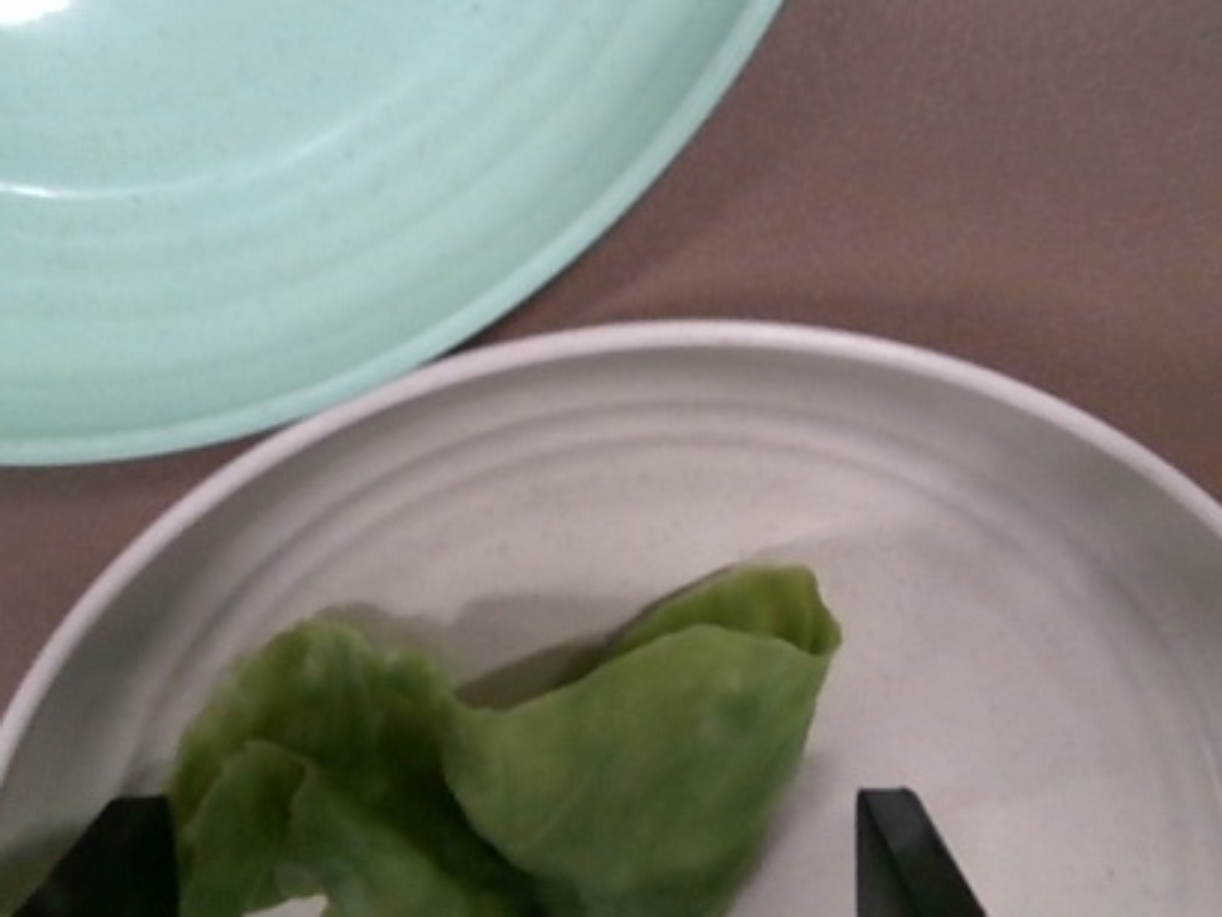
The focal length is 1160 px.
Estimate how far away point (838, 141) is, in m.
0.155
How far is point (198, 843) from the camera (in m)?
0.146
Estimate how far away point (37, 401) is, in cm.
13.9
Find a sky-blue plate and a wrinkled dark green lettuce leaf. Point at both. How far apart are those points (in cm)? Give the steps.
Sky-blue plate: pixel (141, 52), depth ~ 14.5 cm
Wrinkled dark green lettuce leaf: pixel (533, 867), depth ~ 14.4 cm
Difference in the image plane ~ 11.4 cm
Depth difference = 14.5 - 14.4 = 0.1 cm
Total distance = sqrt(difference in the image plane**2 + depth difference**2) = sqrt(11.4**2 + 0.1**2) = 11.4 cm
